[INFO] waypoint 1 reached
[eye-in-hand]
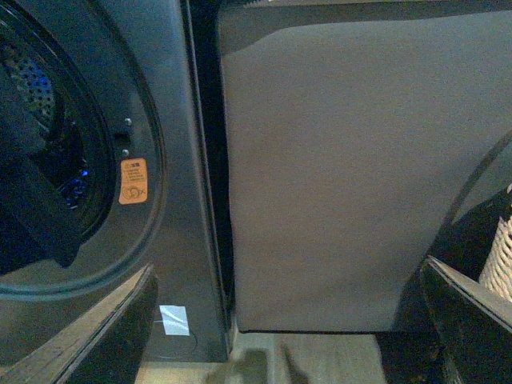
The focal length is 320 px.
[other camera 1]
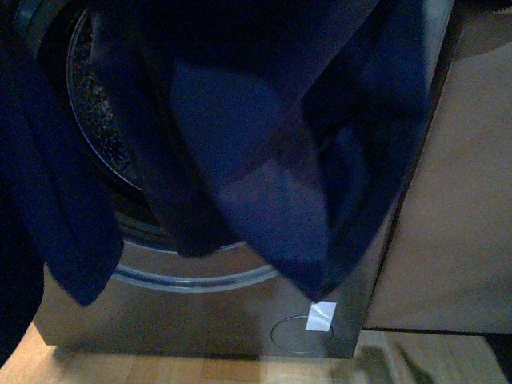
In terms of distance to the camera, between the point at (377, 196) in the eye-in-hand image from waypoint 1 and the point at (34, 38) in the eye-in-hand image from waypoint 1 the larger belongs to the point at (377, 196) in the eye-in-hand image from waypoint 1.
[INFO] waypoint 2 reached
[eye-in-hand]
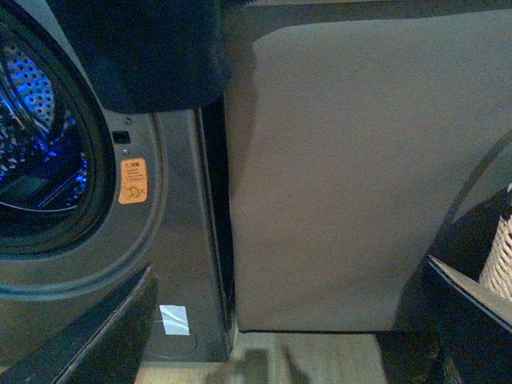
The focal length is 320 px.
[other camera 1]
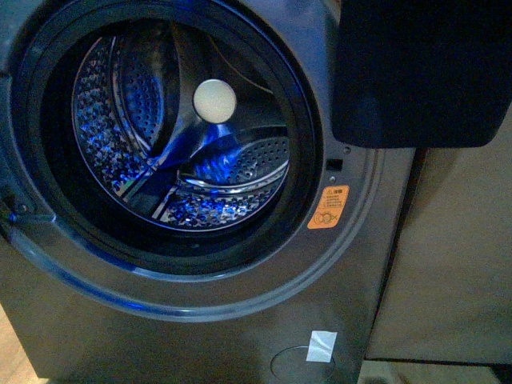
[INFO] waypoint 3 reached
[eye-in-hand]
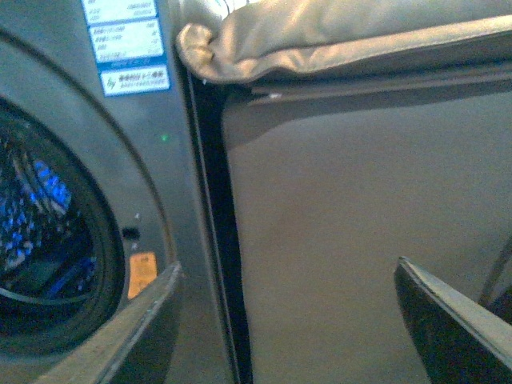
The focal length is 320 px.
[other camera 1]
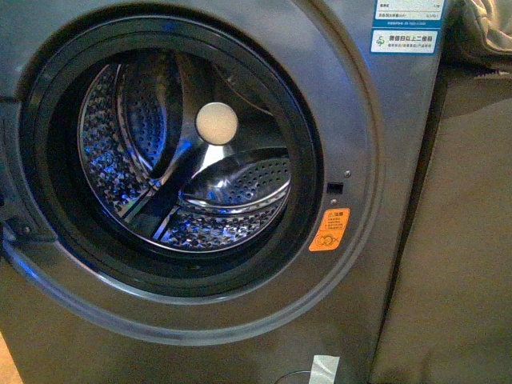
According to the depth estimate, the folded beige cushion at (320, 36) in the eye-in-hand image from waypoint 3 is 292 mm from the camera.
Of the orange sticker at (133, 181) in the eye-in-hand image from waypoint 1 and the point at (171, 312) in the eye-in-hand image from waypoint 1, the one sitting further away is the point at (171, 312) in the eye-in-hand image from waypoint 1.
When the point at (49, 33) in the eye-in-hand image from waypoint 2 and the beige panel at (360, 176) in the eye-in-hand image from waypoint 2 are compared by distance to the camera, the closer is the point at (49, 33) in the eye-in-hand image from waypoint 2.
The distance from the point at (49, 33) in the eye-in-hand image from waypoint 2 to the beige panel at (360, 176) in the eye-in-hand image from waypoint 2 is 373 mm.
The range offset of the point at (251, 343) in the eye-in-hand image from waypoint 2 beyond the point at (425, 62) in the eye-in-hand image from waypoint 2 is 297 mm.
